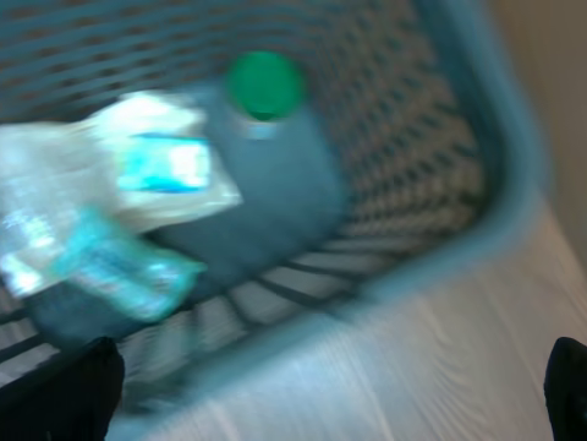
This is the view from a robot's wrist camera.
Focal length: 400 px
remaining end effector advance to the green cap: 35.2 centimeters
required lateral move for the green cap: Left
